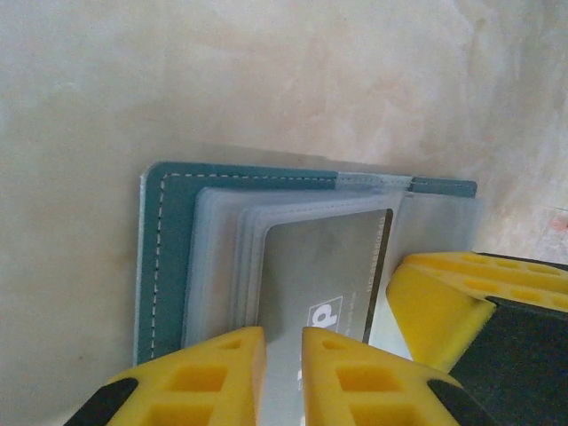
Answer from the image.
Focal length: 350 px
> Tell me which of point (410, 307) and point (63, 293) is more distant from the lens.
I'd go with point (410, 307).
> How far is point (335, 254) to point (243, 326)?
Around 1.4 inches, point to point.
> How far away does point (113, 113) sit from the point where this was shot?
Somewhere near 2.7 inches.
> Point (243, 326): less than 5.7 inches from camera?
Yes
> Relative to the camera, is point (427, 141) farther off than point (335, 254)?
Yes
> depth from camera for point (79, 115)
About 2.6 inches.
